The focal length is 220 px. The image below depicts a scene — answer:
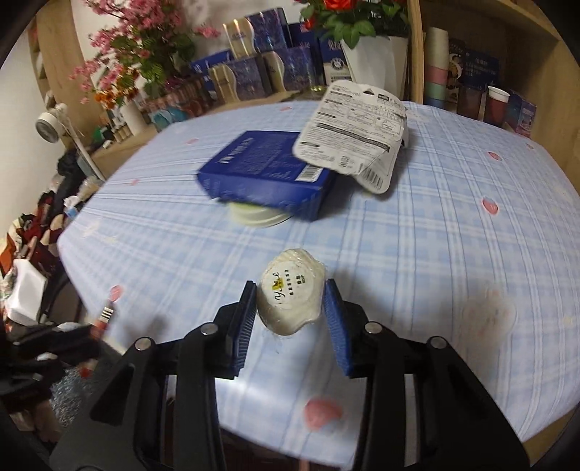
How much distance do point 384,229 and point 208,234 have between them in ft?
0.600

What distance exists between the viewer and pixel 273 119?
42.4 centimetres

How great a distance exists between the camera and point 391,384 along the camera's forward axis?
5.0cm

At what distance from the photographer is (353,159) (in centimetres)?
20.2

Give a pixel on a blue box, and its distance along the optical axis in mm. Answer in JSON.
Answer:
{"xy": [265, 174], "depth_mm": 212}

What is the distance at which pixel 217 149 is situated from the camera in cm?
38.0

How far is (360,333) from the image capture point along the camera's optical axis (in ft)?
0.258

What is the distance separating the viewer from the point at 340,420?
0.104m

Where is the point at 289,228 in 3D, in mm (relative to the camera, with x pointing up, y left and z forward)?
(4, 1, 219)

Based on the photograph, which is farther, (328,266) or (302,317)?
(328,266)

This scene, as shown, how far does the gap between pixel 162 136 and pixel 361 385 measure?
763 mm

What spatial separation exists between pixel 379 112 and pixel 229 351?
0.944ft

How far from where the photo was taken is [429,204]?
0.671 feet

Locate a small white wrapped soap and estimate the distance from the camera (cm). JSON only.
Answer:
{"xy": [292, 294], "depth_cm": 11.3}

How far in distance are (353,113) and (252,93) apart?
1.966 feet

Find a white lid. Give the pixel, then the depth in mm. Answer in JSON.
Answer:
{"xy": [257, 217], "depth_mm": 221}

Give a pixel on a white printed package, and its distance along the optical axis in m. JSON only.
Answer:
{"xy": [355, 138], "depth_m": 0.216}

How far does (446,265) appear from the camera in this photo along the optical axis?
0.517 feet

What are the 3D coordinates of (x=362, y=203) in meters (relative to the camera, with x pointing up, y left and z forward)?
(0.031, -0.075, 0.223)

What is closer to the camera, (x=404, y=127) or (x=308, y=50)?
(x=404, y=127)
